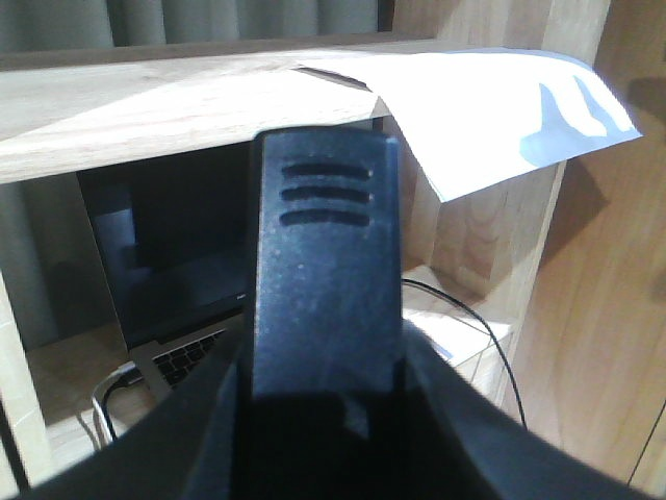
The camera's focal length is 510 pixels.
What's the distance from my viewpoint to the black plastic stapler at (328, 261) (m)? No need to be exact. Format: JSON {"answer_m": 0.09}
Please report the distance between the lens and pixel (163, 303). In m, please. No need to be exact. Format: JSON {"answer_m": 0.61}
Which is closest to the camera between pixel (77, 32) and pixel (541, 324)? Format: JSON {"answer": "pixel (77, 32)"}
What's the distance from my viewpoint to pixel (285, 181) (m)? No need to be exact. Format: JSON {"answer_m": 0.09}
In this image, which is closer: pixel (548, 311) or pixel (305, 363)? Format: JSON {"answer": "pixel (305, 363)"}
